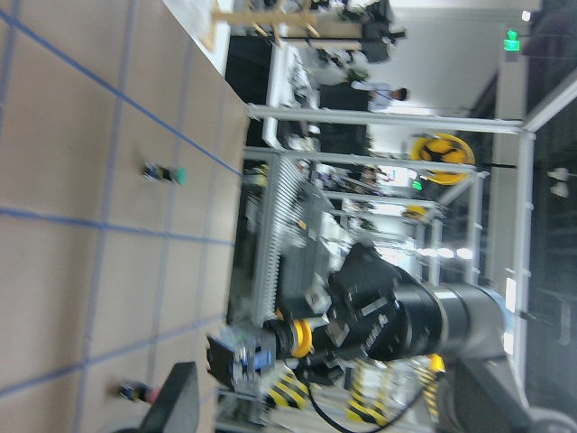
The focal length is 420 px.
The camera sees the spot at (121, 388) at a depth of 862 mm.
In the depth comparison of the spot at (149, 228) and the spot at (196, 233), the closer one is the spot at (149, 228).
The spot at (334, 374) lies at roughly 435 mm from the camera.
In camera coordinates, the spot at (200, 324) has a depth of 1264 mm.
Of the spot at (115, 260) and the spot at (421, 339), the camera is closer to the spot at (421, 339).
